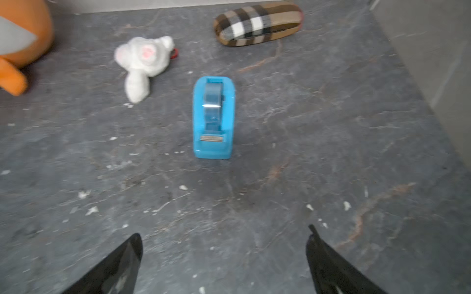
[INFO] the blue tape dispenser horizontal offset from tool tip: left by 0.02 m
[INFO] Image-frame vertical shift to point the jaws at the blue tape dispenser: up
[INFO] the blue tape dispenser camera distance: 0.20 m
